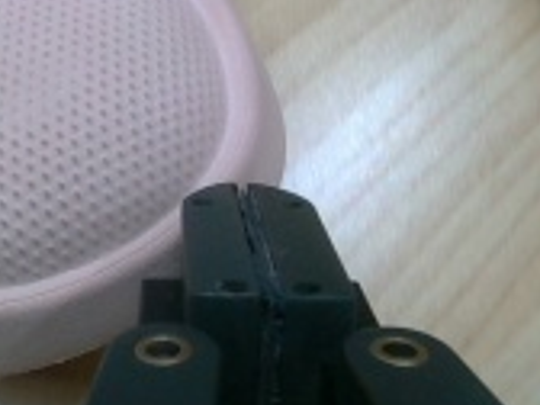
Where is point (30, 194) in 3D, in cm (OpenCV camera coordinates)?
(-3.6, -0.1, 10.1)

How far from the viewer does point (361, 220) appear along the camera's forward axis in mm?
142

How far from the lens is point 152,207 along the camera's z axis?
0.10 meters

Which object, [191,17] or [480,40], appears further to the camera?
[480,40]

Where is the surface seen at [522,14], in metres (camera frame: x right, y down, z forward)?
(0.057, -0.043, 0.170)

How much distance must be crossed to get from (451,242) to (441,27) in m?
0.05

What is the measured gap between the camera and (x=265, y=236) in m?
0.09

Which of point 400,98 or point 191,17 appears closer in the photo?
point 191,17

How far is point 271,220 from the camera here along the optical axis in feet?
0.30

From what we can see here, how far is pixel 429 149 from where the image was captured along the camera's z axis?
15.1 cm

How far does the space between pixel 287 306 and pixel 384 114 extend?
0.282ft

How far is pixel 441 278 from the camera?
0.14 meters

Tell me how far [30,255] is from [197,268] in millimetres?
33

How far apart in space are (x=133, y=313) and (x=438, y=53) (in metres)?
0.10

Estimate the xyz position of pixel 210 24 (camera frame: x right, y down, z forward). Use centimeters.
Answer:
(-1.0, -3.0, 12.0)

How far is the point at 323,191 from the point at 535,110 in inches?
2.00

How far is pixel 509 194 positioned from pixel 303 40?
0.182ft

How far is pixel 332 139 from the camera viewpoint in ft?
0.49

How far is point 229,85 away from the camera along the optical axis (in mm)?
113

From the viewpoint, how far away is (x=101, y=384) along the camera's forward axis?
67 millimetres
